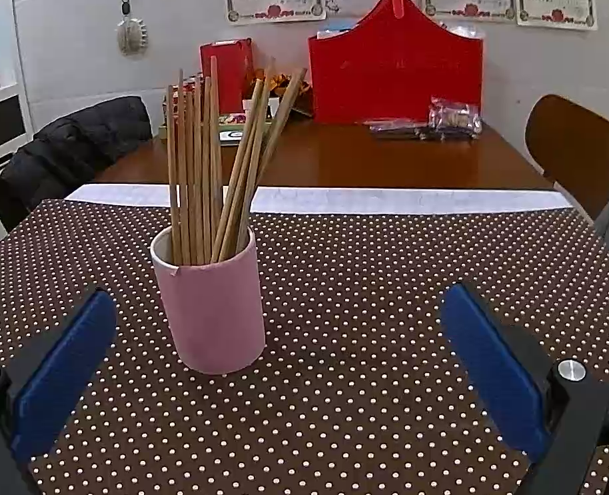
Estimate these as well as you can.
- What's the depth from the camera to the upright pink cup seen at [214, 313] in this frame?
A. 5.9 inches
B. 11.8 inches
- B
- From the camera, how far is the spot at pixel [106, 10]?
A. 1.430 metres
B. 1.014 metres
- B
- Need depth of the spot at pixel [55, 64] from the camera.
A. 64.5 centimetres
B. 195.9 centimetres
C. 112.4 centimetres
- C
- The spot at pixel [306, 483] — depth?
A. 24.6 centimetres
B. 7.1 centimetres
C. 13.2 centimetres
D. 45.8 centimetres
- A
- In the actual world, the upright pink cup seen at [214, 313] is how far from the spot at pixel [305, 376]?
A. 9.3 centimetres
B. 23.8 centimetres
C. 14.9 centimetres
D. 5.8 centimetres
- A
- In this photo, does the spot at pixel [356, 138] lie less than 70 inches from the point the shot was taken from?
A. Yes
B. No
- A
